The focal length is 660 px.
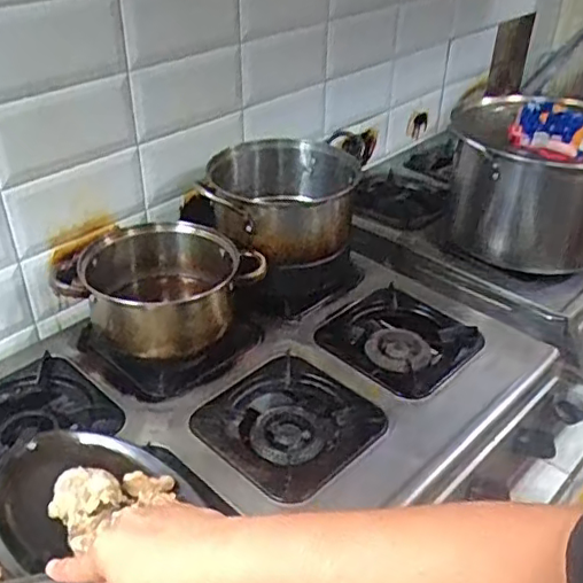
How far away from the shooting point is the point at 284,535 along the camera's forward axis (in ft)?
1.385

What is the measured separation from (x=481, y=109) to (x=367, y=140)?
389 millimetres

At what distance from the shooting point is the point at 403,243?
1101 millimetres

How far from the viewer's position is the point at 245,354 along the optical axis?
0.865 meters

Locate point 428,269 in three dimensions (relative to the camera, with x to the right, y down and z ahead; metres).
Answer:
(0.219, -0.036, 1.058)

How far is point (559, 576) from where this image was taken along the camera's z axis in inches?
14.41

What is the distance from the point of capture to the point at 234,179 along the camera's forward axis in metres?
0.980

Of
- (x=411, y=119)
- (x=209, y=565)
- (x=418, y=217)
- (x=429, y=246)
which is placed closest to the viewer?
(x=209, y=565)

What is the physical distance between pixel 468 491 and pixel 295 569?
377 mm

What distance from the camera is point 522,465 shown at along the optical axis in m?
0.783

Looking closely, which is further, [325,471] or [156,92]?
[156,92]

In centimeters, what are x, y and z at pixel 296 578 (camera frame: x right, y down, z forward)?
(0.3, 17.5, 40.2)

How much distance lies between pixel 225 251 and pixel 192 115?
35.3cm

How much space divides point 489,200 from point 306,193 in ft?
0.954

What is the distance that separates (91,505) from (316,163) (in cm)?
60.0

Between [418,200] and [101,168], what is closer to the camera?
[101,168]

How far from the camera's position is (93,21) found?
2.822 ft

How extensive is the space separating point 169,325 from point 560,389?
506mm

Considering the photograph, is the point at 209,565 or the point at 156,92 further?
the point at 156,92

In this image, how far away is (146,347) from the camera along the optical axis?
0.791 metres

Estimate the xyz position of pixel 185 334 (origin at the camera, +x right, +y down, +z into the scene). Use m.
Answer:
(-0.128, 0.052, 0.794)

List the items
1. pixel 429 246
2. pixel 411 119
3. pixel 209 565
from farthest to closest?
pixel 411 119 → pixel 429 246 → pixel 209 565

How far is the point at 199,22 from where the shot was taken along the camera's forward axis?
1086mm
